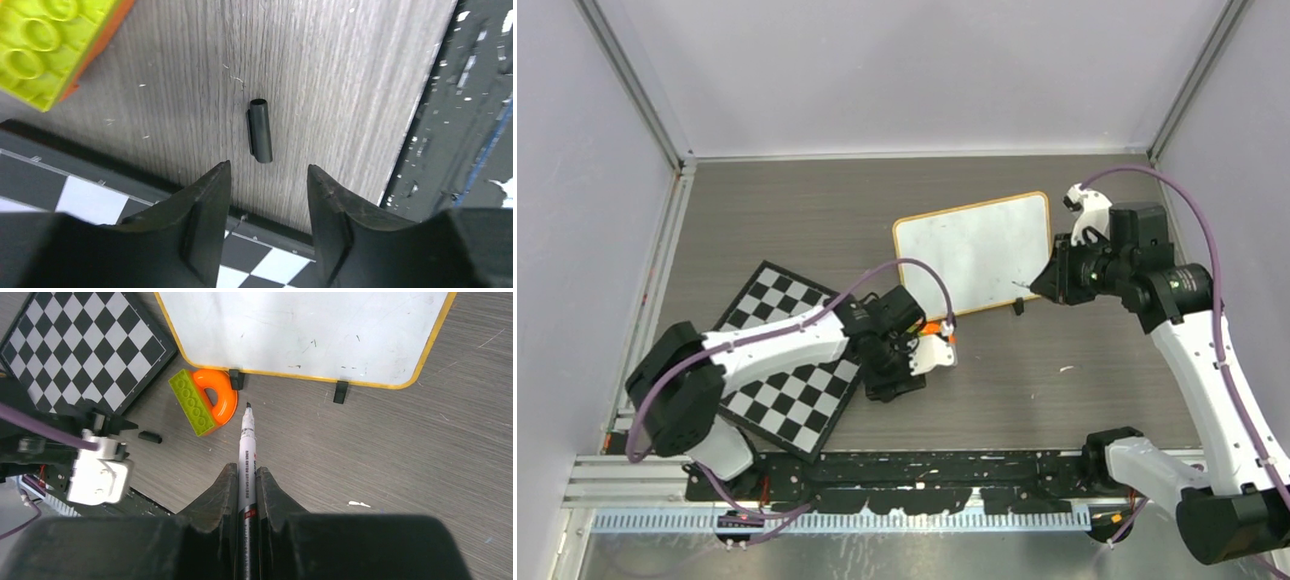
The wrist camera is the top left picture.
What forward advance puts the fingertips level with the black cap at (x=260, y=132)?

Roughly 2.9 cm.

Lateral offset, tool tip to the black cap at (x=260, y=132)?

Left 0.5 cm.

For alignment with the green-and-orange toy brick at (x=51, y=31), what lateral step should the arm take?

Left 8.7 cm.

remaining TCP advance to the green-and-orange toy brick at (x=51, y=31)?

Roughly 2.2 cm.

